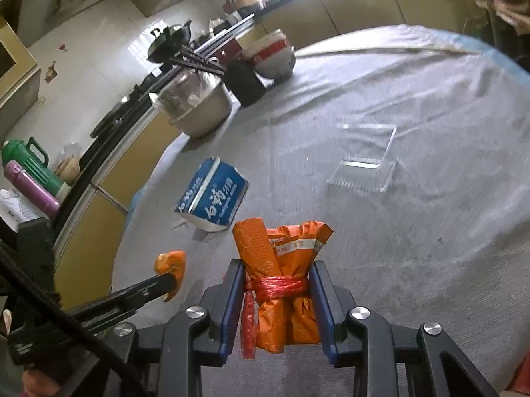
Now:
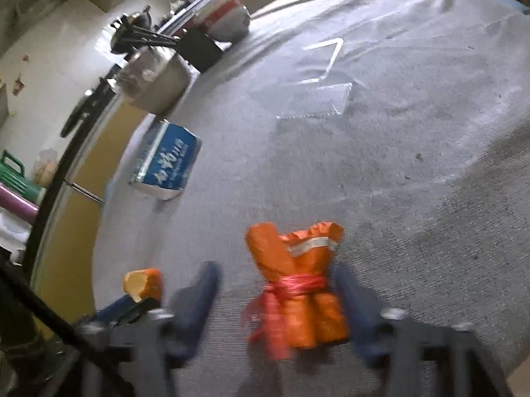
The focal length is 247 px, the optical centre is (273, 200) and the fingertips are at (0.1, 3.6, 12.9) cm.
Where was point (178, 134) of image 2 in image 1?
[228, 173]
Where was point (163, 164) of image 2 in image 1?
[213, 200]
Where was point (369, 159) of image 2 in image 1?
[403, 236]
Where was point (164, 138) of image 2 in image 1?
[215, 174]
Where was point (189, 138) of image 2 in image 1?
[238, 178]
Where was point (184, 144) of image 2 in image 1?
[233, 183]
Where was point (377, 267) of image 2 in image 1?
[400, 319]
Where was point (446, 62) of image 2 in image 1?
[475, 155]
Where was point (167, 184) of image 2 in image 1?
[215, 220]
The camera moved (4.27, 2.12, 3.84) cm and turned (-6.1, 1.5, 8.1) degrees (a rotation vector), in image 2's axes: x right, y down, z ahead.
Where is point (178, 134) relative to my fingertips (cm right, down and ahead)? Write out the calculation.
Match in image 1: (228, 173)
Lens distortion: too large to triangulate
Depth ≈ 28.2 cm
Right of the camera ≈ -11.8 cm
Down from the camera ≈ -8.2 cm
Offset = (right, down, depth) - fingertips = (-11.8, -8.2, 28.2) - (0.1, 3.6, 12.9) = (-11.9, -11.8, 15.3) cm
If I closed now, would that point be between the fingertips? no
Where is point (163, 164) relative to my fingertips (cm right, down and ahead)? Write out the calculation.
Match in image 1: (213, 200)
Lens distortion: too large to triangulate
Depth ≈ 26.3 cm
Right of the camera ≈ -12.8 cm
Down from the camera ≈ -4.3 cm
Offset = (right, down, depth) - fingertips = (-12.8, -4.3, 26.3) - (0.1, 3.6, 12.9) = (-12.9, -7.9, 13.4) cm
If I closed now, would that point be between the fingertips? no
